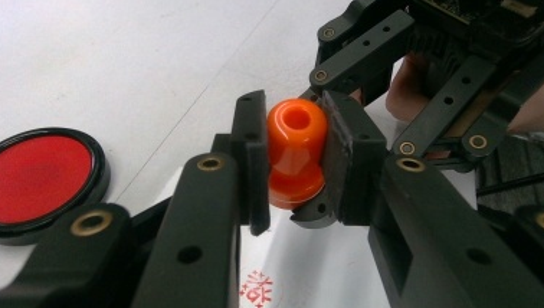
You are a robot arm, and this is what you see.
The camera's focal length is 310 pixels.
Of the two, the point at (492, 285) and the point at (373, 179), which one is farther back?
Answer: The point at (373, 179)
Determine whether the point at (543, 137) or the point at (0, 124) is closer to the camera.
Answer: The point at (0, 124)
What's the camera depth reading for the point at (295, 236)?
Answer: 17.1 cm
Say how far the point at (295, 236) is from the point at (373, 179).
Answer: 10.0 cm
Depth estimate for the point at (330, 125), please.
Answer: 9.3 cm
